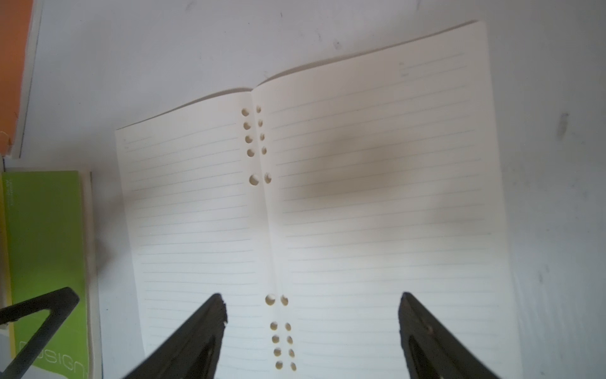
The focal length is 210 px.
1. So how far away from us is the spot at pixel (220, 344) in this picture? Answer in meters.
0.093 m.
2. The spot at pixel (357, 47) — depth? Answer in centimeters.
14.4 cm.
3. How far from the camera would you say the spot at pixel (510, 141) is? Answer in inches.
4.9 in.
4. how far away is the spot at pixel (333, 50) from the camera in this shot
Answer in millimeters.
148 mm.
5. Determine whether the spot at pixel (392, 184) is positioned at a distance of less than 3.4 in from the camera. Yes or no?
No.
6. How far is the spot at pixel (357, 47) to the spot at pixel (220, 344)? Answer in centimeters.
17.6 cm.
